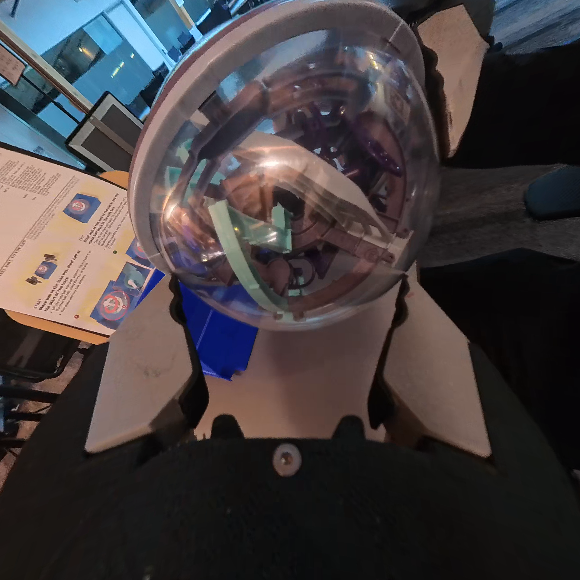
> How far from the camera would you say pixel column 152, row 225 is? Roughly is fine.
0.10 metres.
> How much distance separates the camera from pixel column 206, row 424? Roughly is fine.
0.35 metres.
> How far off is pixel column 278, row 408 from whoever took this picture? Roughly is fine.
0.30 metres.
